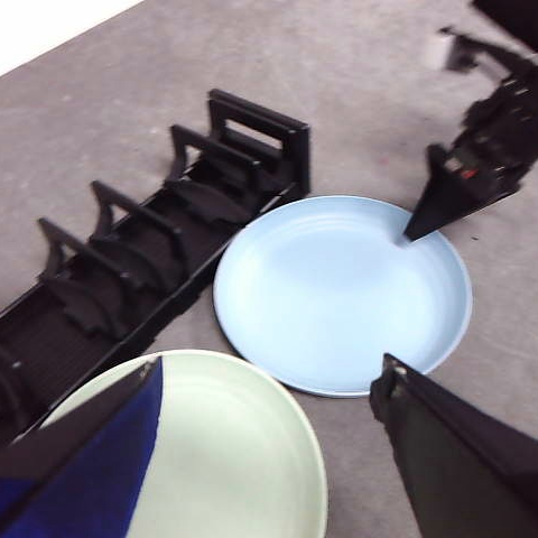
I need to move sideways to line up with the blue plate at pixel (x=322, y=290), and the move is 4.3 cm right.
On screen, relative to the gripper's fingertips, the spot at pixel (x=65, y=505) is lower.
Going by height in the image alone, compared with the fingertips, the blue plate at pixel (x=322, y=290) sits higher.
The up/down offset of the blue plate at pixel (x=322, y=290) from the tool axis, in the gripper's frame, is 9.6 cm down.
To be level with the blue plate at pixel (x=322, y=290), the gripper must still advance 28.3 cm.
